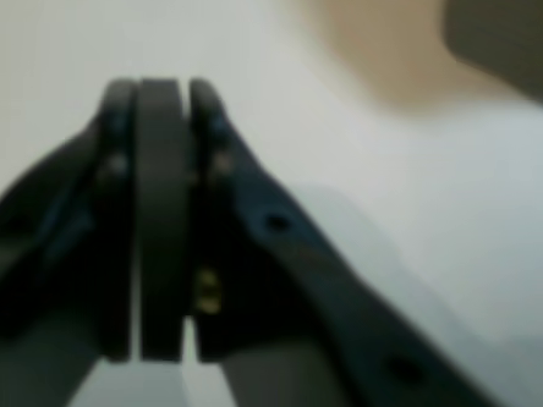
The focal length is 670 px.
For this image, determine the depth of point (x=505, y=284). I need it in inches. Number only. 7.1
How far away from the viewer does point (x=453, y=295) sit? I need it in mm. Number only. 180
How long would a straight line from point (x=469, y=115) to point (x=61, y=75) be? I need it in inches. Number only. 4.5
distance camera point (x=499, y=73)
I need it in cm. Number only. 18.8
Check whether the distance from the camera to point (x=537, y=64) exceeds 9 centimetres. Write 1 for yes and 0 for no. 1
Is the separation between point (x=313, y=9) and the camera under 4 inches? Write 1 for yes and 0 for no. 0
